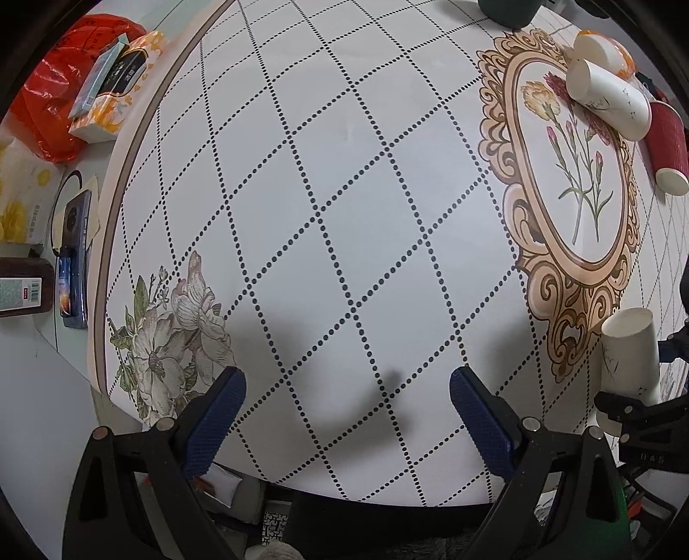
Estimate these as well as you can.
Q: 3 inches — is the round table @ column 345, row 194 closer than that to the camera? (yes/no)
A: no
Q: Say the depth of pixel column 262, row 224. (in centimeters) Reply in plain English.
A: The camera sees pixel column 262, row 224 at a depth of 16.6 centimeters.
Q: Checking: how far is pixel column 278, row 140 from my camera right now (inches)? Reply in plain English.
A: The depth of pixel column 278, row 140 is 6.4 inches.
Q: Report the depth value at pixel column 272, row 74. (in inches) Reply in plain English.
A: Pixel column 272, row 74 appears at a camera distance of 6.3 inches.
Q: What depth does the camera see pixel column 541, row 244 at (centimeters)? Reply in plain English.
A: In camera coordinates, pixel column 541, row 244 has a depth of 15.2 centimeters.
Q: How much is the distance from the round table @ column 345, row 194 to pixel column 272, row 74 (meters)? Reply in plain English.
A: The real-world distance between the round table @ column 345, row 194 and pixel column 272, row 74 is approximately 0.137 meters.
